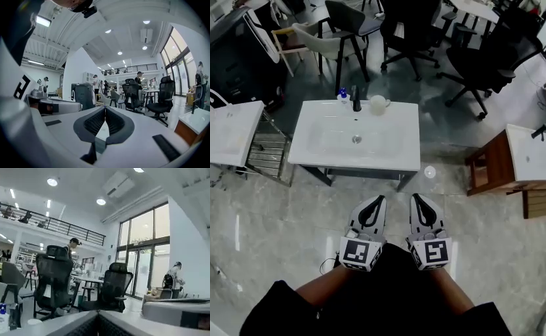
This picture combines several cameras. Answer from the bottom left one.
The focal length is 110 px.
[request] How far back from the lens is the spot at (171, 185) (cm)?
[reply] Around 146.2cm.
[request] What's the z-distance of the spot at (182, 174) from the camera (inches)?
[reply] 52.7in.
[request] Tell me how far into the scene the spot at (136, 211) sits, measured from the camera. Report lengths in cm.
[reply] Looks like 540.9cm.
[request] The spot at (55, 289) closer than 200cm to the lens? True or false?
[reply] True.
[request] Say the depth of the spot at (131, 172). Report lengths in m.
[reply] It's about 4.087m away.
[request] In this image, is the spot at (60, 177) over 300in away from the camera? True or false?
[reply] False.
